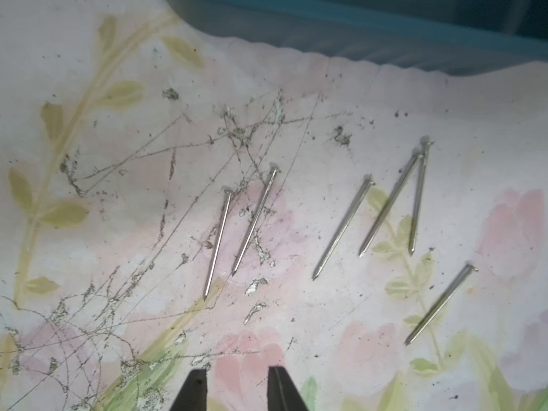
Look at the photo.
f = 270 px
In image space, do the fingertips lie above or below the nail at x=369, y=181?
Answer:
The fingertips appear below the nail at x=369, y=181 in the picture.
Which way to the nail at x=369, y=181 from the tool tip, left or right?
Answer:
Looks like right.
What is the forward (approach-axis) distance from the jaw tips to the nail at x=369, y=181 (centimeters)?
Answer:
About 11.5 cm.
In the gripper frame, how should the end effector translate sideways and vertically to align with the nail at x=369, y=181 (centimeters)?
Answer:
Go 8.8 cm to the right and 3.4 cm up.
